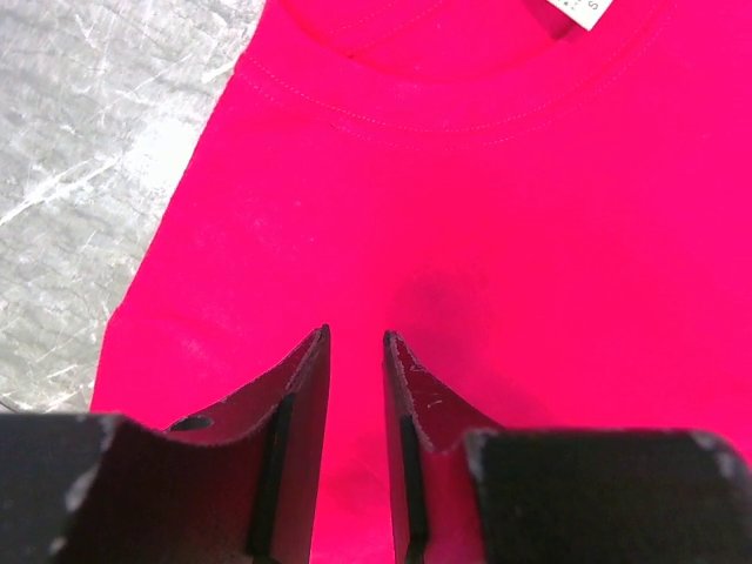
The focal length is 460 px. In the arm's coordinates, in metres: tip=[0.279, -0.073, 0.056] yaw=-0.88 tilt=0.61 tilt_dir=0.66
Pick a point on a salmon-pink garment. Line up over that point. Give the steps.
Salmon-pink garment: pixel (502, 185)
Going straight down, the gripper lands at: (358, 296)
Error right in the picture ~ 0.057 m
Error up in the picture ~ 0.047 m
Picture right, in the arm's axes = (cos(yaw), sin(yaw)) = (cos(-0.88), sin(-0.88)) = (0.637, -0.771)
Picture up, in the arm's axes = (-sin(yaw), cos(yaw)) = (0.771, 0.637)
Move = error right * picture right + error up * picture up = 0.057 * (0.637, -0.771) + 0.047 * (0.771, 0.637) = (0.073, -0.014) m
New position = tip + move = (0.279, -0.073) + (0.073, -0.014) = (0.352, -0.087) m
Length of the move = sqrt(0.073**2 + (-0.014)**2) = 0.074 m
Lined up before moving (within 0.02 m)? 0.074 >= 0.02, so no
